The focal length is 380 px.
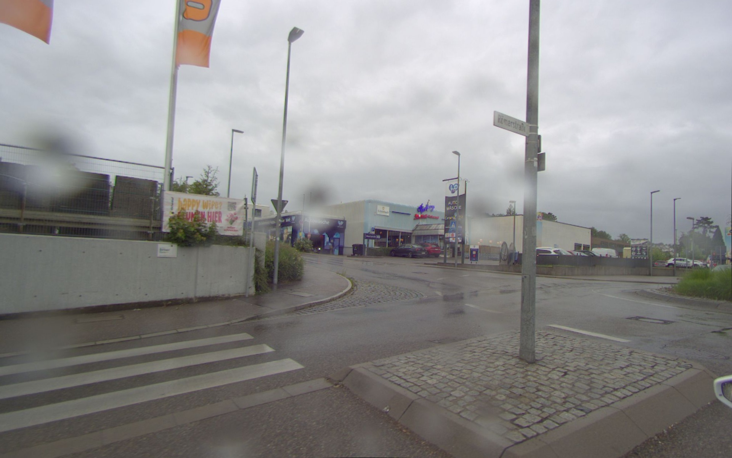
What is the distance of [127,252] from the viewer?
862 cm

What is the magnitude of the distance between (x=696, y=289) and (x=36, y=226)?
19.0m

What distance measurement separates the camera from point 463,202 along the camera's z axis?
2737cm

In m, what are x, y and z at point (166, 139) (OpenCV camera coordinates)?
(-5.13, -2.26, 9.54)

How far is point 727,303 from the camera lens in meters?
11.0

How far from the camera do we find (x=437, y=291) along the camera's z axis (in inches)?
475

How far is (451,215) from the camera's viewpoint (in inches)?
1170

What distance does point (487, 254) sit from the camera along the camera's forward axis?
46.3 m

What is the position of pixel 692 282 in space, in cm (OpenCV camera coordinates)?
(1109, 167, 1287)

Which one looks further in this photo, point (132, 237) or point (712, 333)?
point (712, 333)

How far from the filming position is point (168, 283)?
9042 millimetres

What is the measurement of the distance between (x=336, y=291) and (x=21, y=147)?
8.06 m

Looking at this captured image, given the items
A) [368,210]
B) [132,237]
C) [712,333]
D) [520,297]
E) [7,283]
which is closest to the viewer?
[520,297]

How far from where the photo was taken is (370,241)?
1691 inches

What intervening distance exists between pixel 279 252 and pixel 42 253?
21.5 feet

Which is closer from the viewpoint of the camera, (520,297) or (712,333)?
(520,297)

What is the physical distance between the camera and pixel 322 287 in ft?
38.8

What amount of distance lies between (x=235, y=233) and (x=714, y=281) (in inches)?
605

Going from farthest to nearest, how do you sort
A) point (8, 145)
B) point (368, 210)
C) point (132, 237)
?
point (368, 210), point (132, 237), point (8, 145)

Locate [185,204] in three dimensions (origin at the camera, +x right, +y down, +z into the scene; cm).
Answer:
(-472, -67, 969)

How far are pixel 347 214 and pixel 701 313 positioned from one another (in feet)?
120

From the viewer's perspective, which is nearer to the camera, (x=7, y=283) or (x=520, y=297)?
(x=520, y=297)

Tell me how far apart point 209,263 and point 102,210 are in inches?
107
